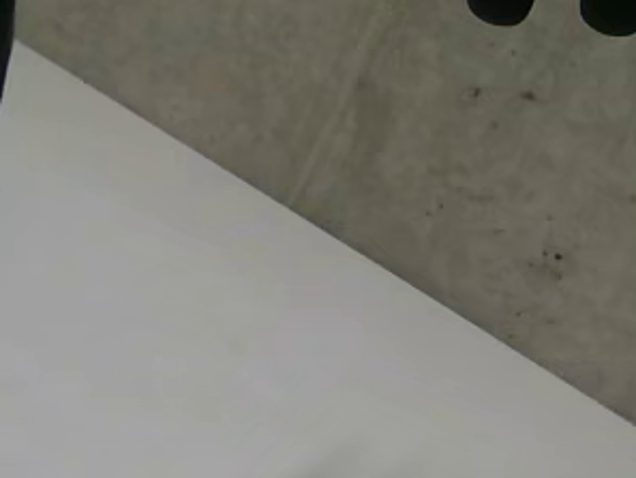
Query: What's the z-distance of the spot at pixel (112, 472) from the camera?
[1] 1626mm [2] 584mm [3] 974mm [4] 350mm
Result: [4]
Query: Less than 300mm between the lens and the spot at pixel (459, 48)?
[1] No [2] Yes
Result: [1]
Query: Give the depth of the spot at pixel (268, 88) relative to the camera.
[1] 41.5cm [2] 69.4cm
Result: [2]
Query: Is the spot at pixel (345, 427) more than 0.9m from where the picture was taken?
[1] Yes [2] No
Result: [2]
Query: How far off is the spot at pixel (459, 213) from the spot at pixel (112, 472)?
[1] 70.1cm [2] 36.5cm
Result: [2]
